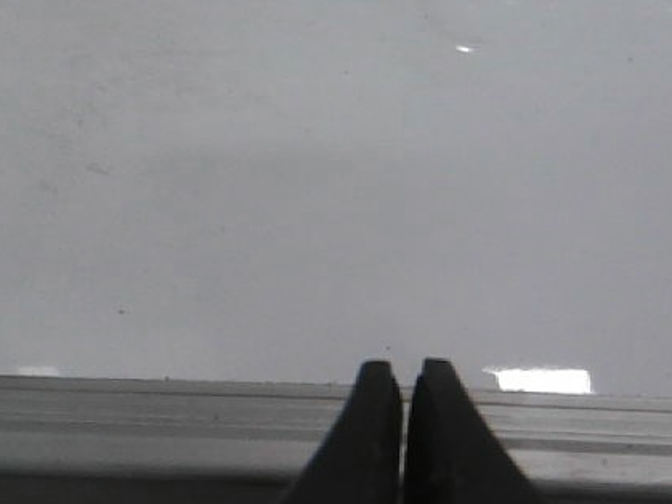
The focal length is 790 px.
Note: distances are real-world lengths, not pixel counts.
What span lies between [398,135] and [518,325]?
0.050m

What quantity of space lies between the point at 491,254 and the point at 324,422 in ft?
0.167

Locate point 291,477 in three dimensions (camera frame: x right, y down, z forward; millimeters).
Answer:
(-9, 46, 170)

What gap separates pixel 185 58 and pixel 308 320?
2.64 inches

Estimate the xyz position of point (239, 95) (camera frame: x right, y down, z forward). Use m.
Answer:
(-0.022, -0.036, 0.183)

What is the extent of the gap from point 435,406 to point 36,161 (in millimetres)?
128

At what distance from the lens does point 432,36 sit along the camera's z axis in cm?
17.7

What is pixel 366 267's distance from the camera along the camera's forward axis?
0.576ft

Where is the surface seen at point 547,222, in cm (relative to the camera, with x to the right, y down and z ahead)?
(4.6, -0.6, 17.1)

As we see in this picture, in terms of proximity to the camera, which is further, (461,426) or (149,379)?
(149,379)

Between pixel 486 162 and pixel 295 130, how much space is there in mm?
44

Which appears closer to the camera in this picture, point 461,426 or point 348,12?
point 461,426

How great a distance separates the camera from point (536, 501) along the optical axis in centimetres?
7.9

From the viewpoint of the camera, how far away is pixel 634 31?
17.1 centimetres

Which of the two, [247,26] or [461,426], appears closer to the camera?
[461,426]

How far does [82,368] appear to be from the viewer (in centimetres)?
18.3

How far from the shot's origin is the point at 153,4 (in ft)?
0.613

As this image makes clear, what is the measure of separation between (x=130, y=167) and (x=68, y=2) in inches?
1.69

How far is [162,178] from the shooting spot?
0.184 metres

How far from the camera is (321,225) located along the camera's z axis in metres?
0.177

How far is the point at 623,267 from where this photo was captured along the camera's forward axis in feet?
0.550
